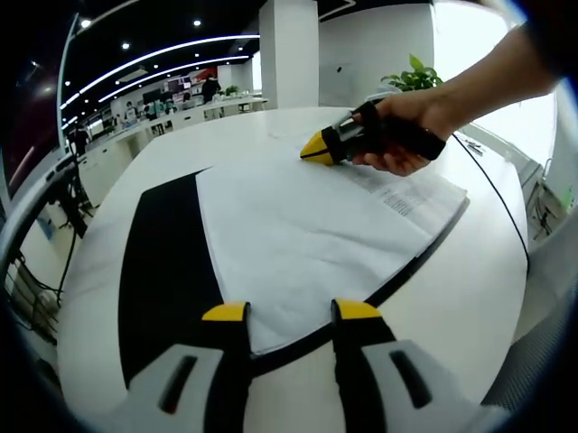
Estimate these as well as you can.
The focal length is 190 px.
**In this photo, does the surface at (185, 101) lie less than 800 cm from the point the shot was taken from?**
yep

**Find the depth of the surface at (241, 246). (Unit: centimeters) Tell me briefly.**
From the viewpoint of this photo, the surface at (241, 246) is 16.7 cm away.

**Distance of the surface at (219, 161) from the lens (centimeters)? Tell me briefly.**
The estimated depth of the surface at (219, 161) from the camera is 33.6 cm.

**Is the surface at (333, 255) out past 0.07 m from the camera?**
yep

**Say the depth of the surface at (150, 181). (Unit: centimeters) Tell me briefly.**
In this image, the depth of the surface at (150, 181) is roughly 29.9 cm.

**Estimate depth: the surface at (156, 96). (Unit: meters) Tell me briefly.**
From where the picture was taken, the surface at (156, 96) is about 3.390 m away.

